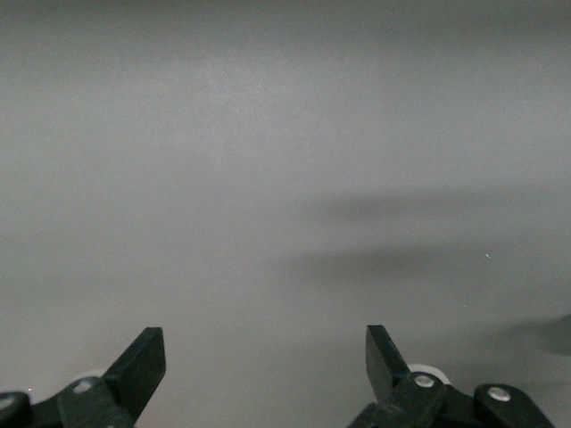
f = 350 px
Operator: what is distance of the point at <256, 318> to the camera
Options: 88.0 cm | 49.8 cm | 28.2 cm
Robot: 49.8 cm
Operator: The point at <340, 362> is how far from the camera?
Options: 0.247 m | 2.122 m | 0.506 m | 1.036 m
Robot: 0.506 m
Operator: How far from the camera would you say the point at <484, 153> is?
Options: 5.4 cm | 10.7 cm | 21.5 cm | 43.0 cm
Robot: 43.0 cm
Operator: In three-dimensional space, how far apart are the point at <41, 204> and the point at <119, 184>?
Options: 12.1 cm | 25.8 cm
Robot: 12.1 cm
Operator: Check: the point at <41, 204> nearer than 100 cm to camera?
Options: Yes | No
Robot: Yes
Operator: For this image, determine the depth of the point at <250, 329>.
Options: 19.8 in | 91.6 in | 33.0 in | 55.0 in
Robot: 19.8 in
